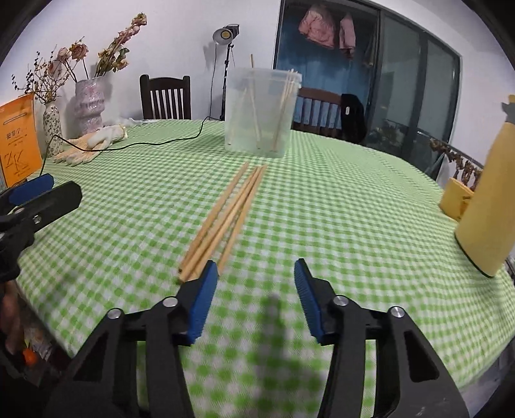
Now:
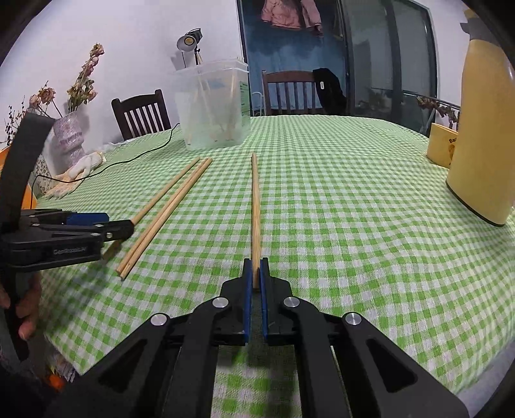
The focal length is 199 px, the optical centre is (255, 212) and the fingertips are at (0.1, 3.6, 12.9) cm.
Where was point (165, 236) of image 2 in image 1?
[236, 247]
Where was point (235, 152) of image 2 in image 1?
[281, 166]
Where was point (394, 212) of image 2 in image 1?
[413, 254]
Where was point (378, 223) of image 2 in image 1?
[402, 262]
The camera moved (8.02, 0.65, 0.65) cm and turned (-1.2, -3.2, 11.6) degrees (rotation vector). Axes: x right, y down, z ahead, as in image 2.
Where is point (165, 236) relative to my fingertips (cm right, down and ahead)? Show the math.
Same point in image 1: (236, 247)
Lens distortion: small
Corrected for the turn = (236, 247) rotated by (1.2, 3.2, -11.6) degrees = (254, 245)
Shift in x = 254 - 165 = 89 px
Pixels from centre = 254 - 255 = -1 px
Depth = (focal length * move right - pixels from centre * move ahead) / shift = (199 * 8.02 - (-1) * 0.65) / 89 = (1595.98 - (-0.65)) / 89 = 1596.63 / 89 = 17.9 cm
Right of the camera: about -8.8 cm
Down from the camera: about 2.3 cm
From the fingertips = (right, down, depth) - fingertips = (-8.8, 2.3, 17.9) - (0.1, 3.6, 12.9) = (-8.9, -1.3, 5.0) cm
Between the fingers? no
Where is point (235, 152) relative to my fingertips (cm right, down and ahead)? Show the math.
Same point in image 1: (281, 166)
Lens distortion: small
Corrected for the turn = (281, 166) rotated by (1.2, 3.2, -11.6) degrees = (282, 156)
Shift in x = 282 - 235 = 47 px
Pixels from centre = 282 - 255 = 27 px
Depth = (focal length * move right - pixels from centre * move ahead) / shift = (199 * 8.02 - 27 * 0.65) / 47 = (1595.98 - 17.55) / 47 = 1578.43 / 47 = 33.6 cm
Right of the camera: about -3.4 cm
Down from the camera: about -10.5 cm
From the fingertips = (right, down, depth) - fingertips = (-3.4, -10.5, 33.6) - (0.1, 3.6, 12.9) = (-3.5, -14.1, 20.7) cm
Between the fingers? no
